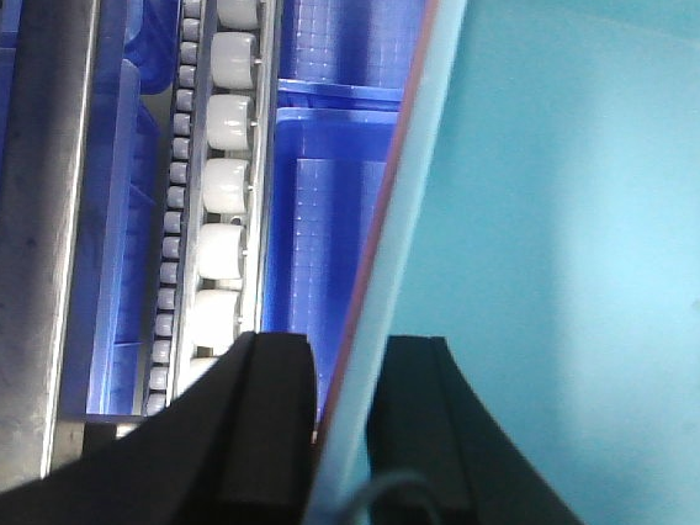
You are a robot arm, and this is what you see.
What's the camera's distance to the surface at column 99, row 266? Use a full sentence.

The surface at column 99, row 266 lies at roughly 29.4 cm from the camera.

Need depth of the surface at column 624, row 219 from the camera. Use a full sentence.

Looking through the camera, the surface at column 624, row 219 is about 18.0 cm away.

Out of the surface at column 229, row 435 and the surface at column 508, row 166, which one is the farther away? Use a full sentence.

Out of the surface at column 229, row 435 and the surface at column 508, row 166, the one further from the camera is the surface at column 508, row 166.

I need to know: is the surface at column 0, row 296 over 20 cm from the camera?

yes

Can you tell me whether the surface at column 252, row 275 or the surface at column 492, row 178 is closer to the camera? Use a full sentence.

Of the surface at column 252, row 275 and the surface at column 492, row 178, the shallower in depth is the surface at column 492, row 178.

